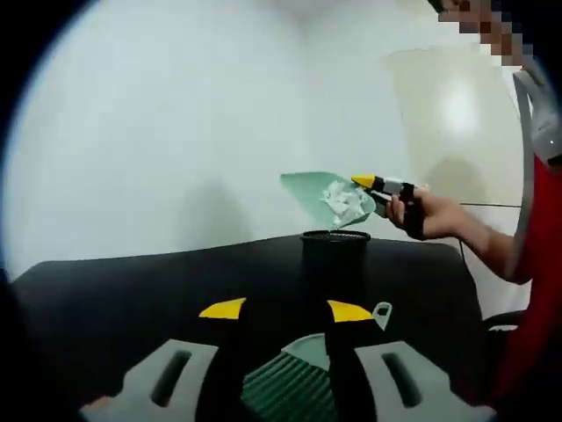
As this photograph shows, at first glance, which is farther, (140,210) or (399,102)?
(399,102)

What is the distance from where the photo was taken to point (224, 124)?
0.614 metres

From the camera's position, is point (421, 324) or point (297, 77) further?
point (297, 77)

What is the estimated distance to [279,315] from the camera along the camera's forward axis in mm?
209

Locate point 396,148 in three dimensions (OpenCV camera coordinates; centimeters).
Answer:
(44.3, -27.9, 62.8)

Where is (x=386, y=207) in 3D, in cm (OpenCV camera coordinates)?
(19.5, -1.7, 32.9)

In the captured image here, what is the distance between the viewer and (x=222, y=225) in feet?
2.137

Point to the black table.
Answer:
[132,299]

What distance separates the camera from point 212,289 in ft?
0.904

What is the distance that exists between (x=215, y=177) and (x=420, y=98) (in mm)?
887

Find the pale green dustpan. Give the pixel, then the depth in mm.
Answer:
[309,189], 313 mm

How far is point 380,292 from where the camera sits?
24.6 cm

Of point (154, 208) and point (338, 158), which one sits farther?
point (338, 158)

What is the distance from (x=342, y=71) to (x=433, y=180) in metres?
0.712

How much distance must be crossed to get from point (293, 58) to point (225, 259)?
115.5 cm

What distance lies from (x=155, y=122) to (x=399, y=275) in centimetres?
78.0

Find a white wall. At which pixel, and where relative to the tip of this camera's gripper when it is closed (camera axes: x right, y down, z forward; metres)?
(158, 132), offset (-0.413, -0.321, 0.321)

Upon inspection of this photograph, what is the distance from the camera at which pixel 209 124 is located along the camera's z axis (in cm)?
57.2

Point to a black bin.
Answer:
[335, 246]

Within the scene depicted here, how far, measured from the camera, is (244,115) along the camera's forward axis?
66.9 cm

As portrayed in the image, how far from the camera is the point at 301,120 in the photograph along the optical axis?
35.72 inches

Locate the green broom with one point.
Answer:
(290, 382)
